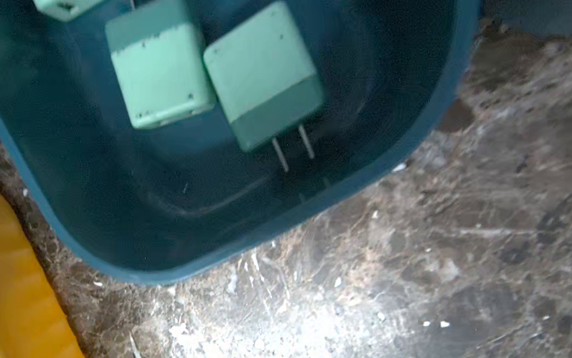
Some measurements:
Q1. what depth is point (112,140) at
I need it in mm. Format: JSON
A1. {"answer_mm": 186}

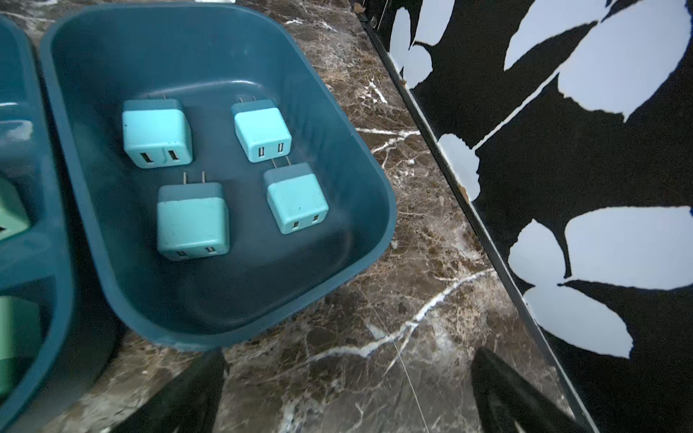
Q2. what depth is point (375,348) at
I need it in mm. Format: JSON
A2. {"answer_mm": 187}

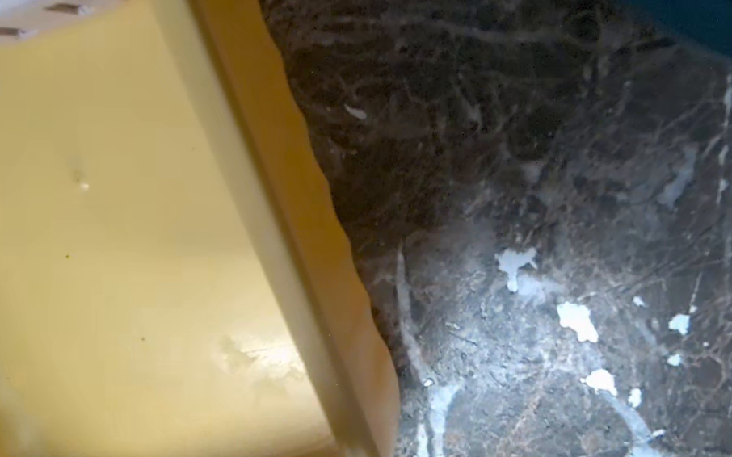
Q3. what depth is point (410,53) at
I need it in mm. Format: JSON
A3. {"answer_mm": 144}

